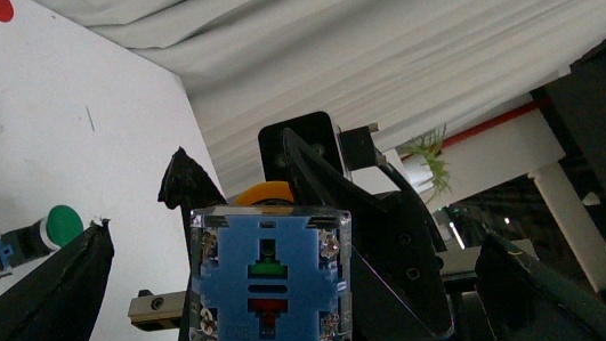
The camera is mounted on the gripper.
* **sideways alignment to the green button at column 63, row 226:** left 15.8 cm
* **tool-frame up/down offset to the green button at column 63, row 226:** down 17.9 cm
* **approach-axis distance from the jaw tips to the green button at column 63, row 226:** 20.2 cm
